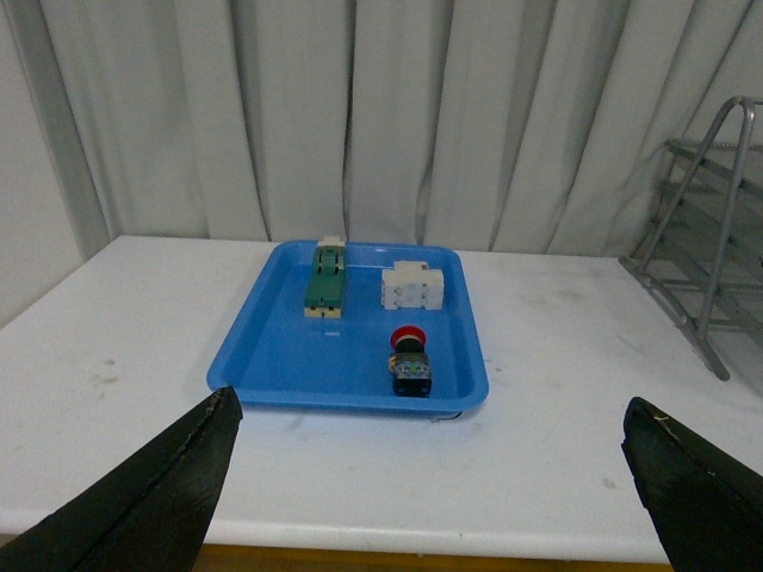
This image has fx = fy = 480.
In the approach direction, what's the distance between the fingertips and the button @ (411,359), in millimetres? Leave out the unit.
291
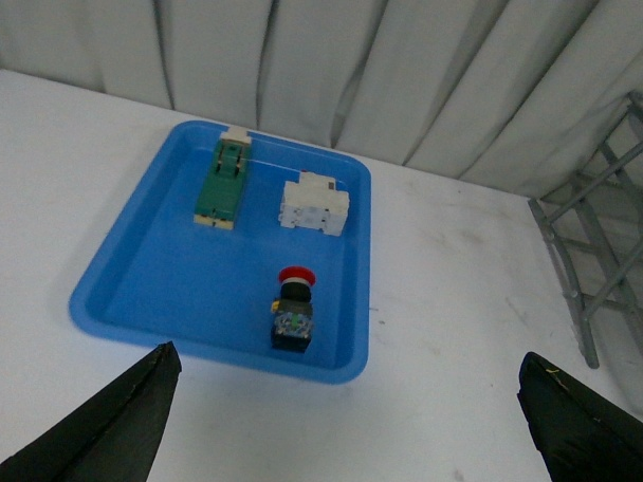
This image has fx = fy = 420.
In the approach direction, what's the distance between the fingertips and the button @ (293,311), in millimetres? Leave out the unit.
232
